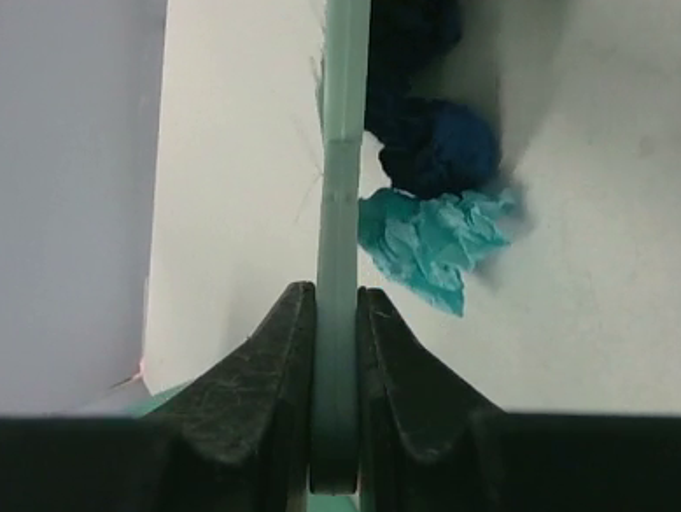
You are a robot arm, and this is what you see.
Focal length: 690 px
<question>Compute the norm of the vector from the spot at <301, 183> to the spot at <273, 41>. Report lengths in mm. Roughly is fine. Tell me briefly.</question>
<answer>My estimate is 67 millimetres.</answer>
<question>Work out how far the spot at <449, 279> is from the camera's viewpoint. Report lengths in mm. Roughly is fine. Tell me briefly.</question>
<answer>That's 223 millimetres.</answer>
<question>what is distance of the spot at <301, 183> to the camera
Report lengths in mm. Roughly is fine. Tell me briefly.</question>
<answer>About 327 millimetres.</answer>
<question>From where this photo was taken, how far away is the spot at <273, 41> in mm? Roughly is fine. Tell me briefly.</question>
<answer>303 millimetres from the camera.</answer>
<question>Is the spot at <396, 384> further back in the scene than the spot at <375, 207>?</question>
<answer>nope</answer>
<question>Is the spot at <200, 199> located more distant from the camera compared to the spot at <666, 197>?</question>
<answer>yep</answer>
